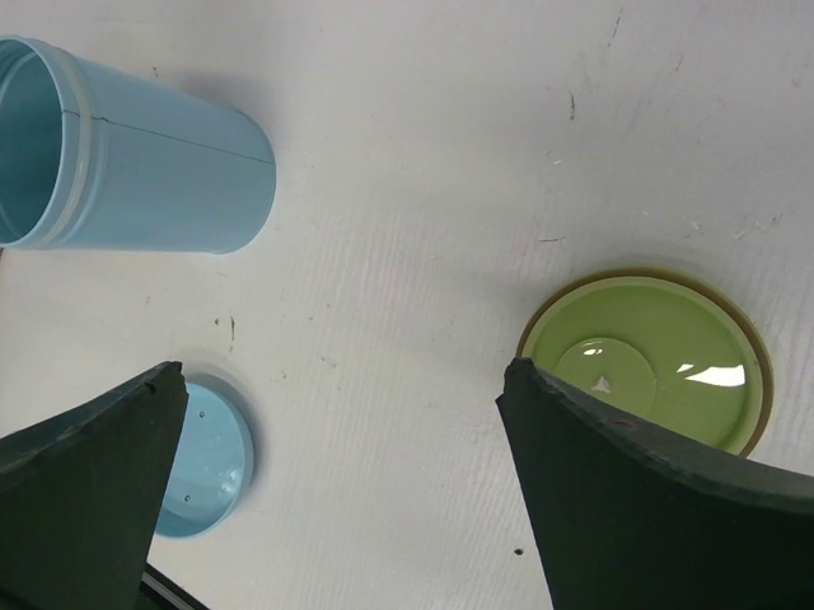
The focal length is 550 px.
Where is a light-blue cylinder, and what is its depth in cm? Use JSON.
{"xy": [118, 165], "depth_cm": 27.1}
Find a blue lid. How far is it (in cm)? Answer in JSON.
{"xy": [213, 460], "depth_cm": 41.4}
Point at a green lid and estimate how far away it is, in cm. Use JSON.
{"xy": [636, 333], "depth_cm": 26.3}
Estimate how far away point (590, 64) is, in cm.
27.4
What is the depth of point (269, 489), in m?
0.400
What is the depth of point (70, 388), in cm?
51.8
